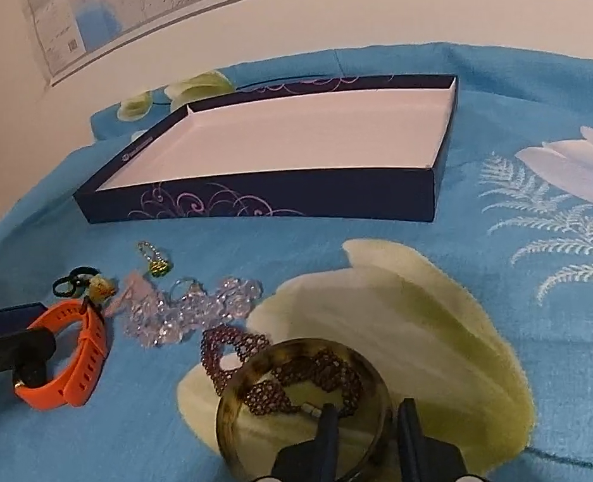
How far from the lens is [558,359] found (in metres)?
0.112

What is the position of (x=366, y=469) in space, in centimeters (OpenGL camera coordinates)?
(2.0, -7.1, -10.4)

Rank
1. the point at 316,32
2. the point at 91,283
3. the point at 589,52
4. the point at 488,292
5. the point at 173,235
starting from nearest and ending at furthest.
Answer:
the point at 488,292
the point at 91,283
the point at 173,235
the point at 589,52
the point at 316,32

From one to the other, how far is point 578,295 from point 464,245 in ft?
0.197

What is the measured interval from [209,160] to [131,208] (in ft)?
0.277

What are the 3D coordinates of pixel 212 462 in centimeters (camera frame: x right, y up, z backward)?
(-3.3, -7.7, -12.2)

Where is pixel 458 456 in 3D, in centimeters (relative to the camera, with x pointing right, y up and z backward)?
(3.8, -5.1, -7.7)

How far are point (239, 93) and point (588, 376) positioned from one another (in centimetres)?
39.8

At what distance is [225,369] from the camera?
0.154m

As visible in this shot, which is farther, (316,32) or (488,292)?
(316,32)

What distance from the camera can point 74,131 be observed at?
69.2 centimetres

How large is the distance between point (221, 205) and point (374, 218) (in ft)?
0.322

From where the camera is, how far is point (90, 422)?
0.496ft

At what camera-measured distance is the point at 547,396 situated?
103mm

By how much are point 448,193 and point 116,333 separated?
0.202 m

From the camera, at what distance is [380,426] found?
0.365 feet

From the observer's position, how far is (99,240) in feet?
0.945

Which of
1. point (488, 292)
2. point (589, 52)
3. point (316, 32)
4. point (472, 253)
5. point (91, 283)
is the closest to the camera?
point (488, 292)

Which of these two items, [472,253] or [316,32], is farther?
[316,32]

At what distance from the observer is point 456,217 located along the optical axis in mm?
193

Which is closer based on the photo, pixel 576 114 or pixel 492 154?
pixel 492 154

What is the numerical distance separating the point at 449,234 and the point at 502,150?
105mm

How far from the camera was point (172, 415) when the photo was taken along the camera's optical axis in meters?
0.143
